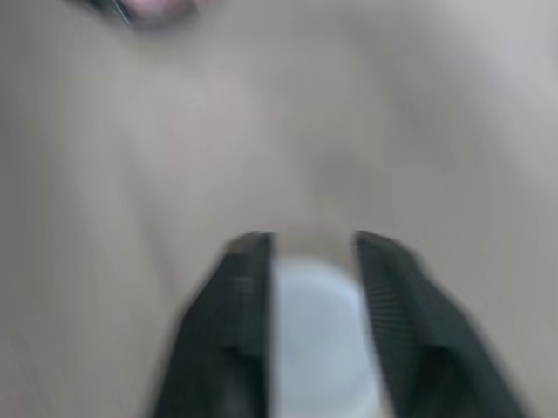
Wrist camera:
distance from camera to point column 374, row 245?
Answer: 8.4 centimeters
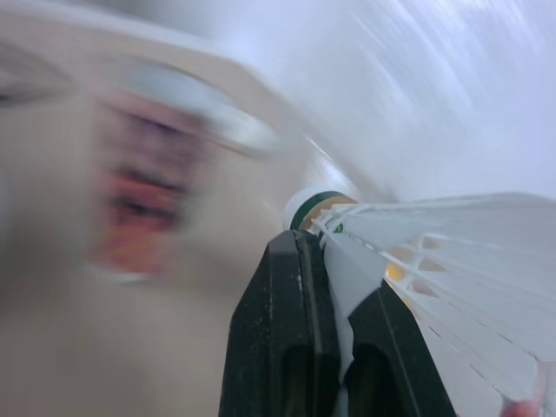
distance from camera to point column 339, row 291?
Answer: 6.9 centimeters
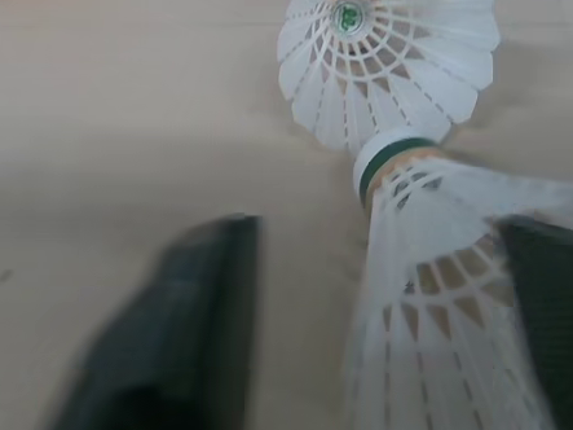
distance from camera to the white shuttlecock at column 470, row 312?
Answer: 10.3 centimeters
